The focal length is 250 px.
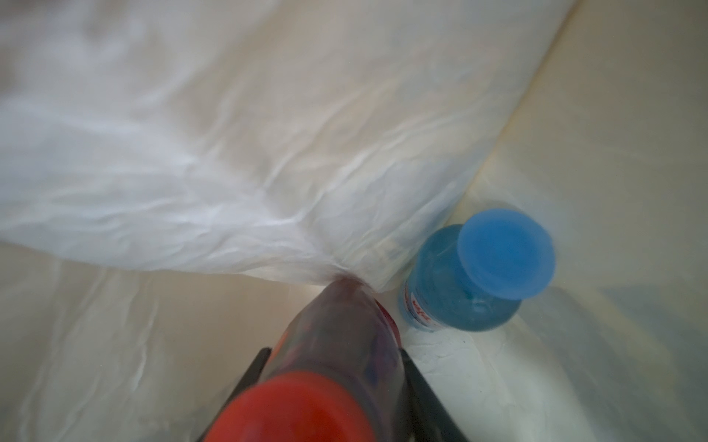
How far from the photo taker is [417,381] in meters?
0.075

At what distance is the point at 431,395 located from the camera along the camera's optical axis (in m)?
0.069

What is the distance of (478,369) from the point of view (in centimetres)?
21.0

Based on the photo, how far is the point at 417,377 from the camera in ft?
0.252

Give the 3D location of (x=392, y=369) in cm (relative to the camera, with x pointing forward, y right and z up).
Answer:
(6.6, 1.4, -3.7)

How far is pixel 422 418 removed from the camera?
0.212 ft

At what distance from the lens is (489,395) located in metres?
0.203

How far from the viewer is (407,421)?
6.6 centimetres

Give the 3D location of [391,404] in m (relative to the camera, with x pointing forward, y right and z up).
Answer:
(0.057, 0.012, -0.039)

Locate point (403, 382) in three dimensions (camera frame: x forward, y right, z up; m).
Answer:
(0.075, 0.020, -0.046)

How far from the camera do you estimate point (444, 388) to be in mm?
210

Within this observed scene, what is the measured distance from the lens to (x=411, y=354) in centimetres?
22.2
